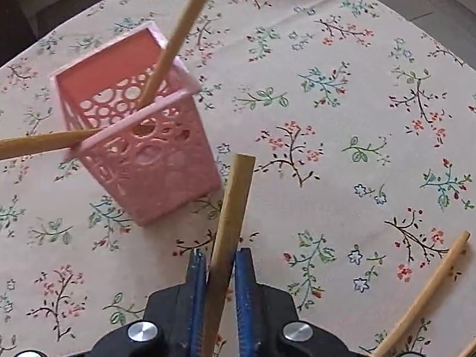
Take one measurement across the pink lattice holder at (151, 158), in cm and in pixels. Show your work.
Actual size ≈ 11.7 cm
Edge pixels: (101, 47), (180, 205)
Size in pixels = √((180 - 101)² + (205 - 47)²) = 177 px
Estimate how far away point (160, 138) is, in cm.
20.0
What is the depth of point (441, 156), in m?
0.243
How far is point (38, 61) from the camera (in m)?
0.378
